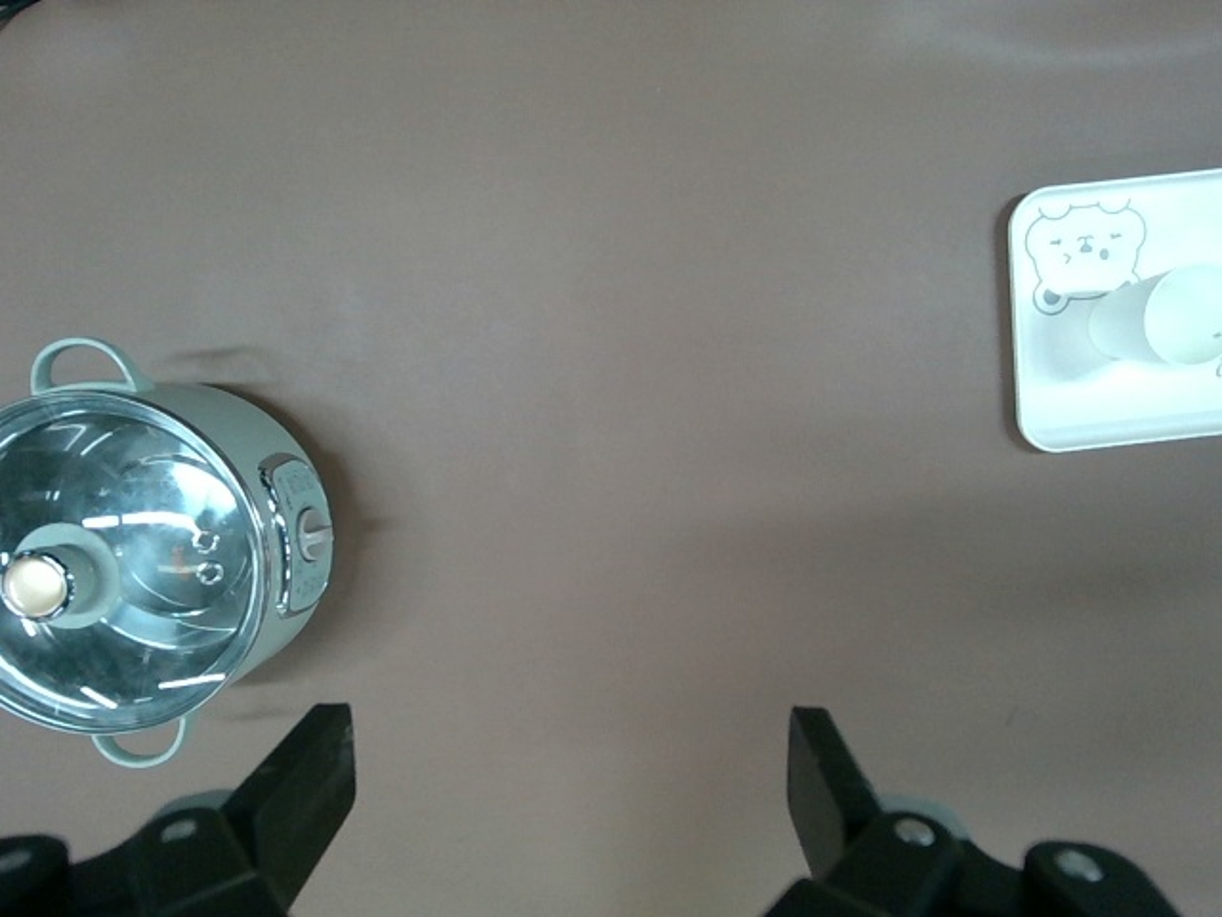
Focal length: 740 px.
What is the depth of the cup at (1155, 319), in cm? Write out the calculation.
Actual span ≈ 6.5 cm
Opposite edges: (1155, 277), (1155, 362)
Span in the image = 362 − 277 = 85 px
Distance = focal length × actual span / span in the image = 740 × 6.5 / 85 = 56.6 cm
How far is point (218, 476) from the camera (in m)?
0.512
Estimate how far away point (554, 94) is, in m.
0.605
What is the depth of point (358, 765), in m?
0.667
